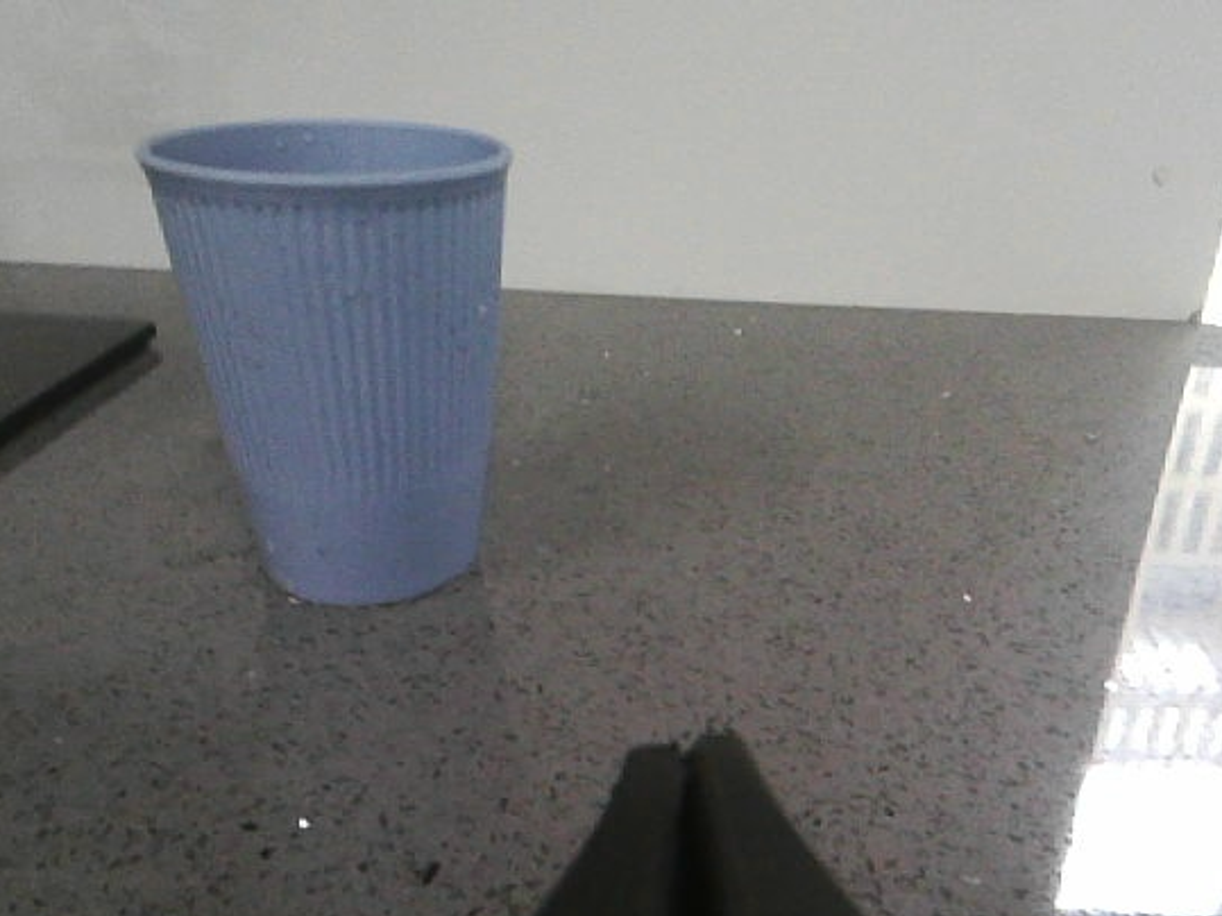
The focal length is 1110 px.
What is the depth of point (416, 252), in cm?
23.9
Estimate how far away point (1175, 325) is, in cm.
53.3
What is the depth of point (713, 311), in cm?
52.9
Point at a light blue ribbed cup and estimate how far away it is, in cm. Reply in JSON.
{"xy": [343, 354], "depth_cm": 24.3}
